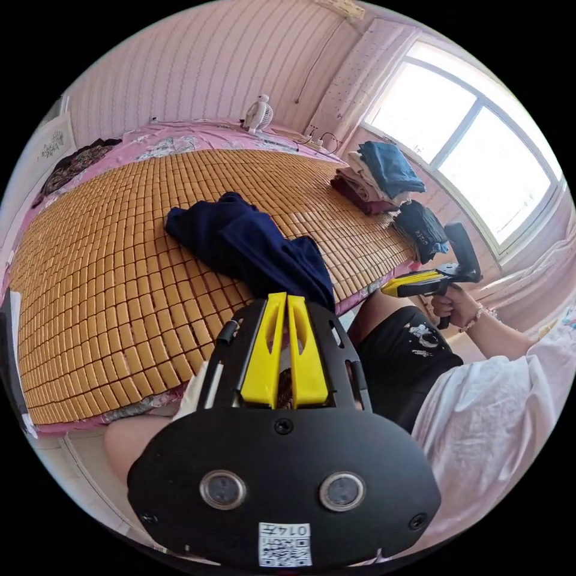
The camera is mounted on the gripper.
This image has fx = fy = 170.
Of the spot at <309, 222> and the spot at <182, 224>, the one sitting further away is the spot at <309, 222>.
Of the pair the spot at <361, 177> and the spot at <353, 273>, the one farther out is the spot at <361, 177>.
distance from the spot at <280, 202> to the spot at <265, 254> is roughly 10.6 inches
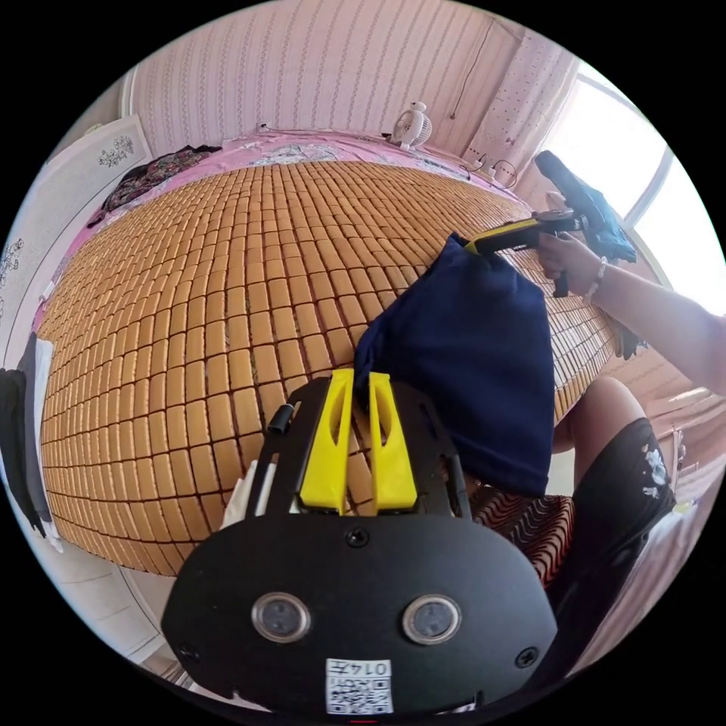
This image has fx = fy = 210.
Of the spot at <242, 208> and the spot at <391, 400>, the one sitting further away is the spot at <242, 208>.
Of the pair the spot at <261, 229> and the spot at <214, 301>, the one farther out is the spot at <261, 229>.
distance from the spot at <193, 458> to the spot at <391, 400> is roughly 6.2 inches
